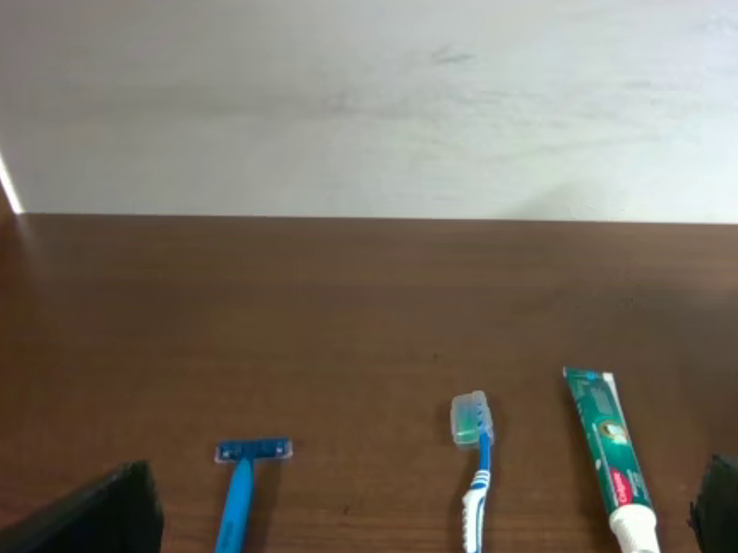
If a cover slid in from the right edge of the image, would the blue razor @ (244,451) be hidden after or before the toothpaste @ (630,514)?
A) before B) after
B

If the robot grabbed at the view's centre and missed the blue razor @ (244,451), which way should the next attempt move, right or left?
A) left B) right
A

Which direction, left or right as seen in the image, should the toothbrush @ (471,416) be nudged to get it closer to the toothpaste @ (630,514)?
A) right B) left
A

